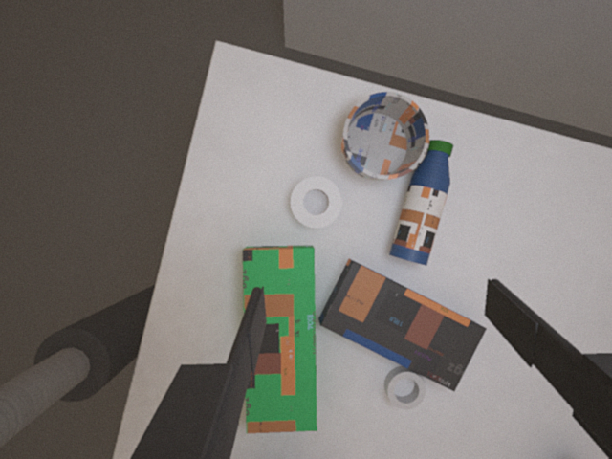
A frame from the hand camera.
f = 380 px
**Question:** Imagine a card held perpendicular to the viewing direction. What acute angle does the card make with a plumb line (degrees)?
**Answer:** 87

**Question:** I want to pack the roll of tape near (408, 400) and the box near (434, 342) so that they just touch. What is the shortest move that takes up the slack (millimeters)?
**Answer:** 4

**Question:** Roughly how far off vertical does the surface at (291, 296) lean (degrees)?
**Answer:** 90

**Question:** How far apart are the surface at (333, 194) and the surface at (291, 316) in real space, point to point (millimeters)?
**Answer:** 154

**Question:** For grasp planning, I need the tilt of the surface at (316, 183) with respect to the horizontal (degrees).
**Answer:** 0

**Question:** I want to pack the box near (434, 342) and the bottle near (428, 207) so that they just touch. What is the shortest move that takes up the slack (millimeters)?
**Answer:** 26

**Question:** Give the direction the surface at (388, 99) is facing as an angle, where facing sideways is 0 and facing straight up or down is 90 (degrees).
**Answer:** 5

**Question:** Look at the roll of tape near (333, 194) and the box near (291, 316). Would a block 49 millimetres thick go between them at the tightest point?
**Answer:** No.

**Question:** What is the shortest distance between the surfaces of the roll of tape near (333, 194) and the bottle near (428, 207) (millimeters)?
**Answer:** 73

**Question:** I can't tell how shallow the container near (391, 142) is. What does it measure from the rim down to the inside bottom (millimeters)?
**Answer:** 55

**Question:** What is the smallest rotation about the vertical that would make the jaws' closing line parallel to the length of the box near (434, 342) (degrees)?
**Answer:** 29

